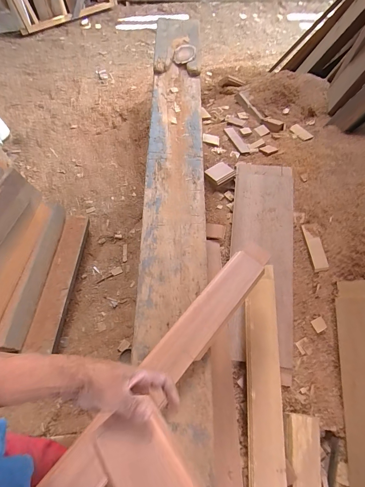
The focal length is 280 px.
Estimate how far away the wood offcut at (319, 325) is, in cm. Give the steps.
Edges: (315, 318), (323, 331)
Actual size ≈ 4.6 cm
Size in pixels = sqrt((323 - 315)^2 + (331 - 318)^2) = 15 px
Distance = focal length * actual size / size in pixels = 280 * 4.6 / 15 = 85.9 cm
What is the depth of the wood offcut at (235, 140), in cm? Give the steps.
Edges: (225, 127), (248, 154)
Actual size ≈ 14.8 cm
Size in pixels = sqrt((248 - 225)^2 + (154 - 127)^2) = 35 px
Distance = focal length * actual size / size in pixels = 280 * 14.8 / 35 = 118.4 cm
